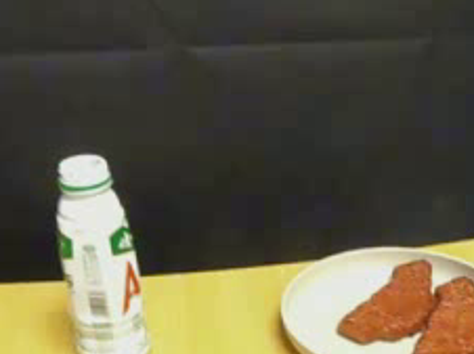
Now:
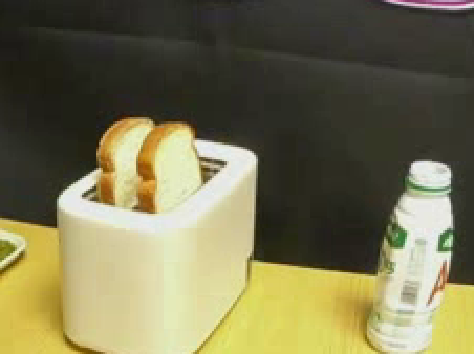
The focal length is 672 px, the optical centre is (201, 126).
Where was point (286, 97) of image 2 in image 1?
out of view
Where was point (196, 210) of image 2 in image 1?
out of view
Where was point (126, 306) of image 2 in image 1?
out of view
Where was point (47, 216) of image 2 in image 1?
out of view
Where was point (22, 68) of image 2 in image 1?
out of view
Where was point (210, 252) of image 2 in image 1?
out of view
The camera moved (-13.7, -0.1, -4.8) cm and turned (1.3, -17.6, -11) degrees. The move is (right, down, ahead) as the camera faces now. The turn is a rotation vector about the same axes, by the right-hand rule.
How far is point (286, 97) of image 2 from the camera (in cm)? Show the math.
Same point in image 1: out of view, so can't triangulate
Depth ≈ 81.1 cm
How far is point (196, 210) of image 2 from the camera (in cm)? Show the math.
Same point in image 1: out of view, so can't triangulate
Depth ≈ 54.5 cm
